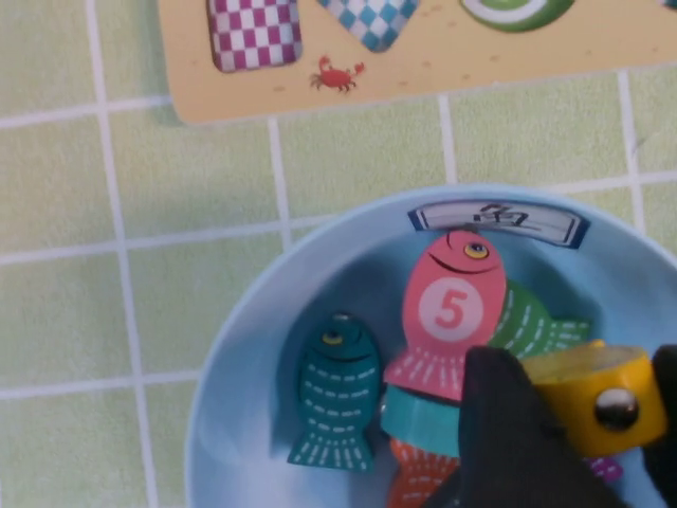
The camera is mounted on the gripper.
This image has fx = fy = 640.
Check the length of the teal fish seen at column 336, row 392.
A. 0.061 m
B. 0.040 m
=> B
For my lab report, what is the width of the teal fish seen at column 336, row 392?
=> 0.021 m
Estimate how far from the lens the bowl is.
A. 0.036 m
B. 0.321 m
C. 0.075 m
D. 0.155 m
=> D
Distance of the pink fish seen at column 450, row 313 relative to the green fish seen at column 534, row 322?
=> 0.025 m
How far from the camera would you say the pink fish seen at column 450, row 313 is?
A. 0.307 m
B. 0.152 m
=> B
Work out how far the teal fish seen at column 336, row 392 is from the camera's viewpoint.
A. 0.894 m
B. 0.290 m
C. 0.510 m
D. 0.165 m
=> D
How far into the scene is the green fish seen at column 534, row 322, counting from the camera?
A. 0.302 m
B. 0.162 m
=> B
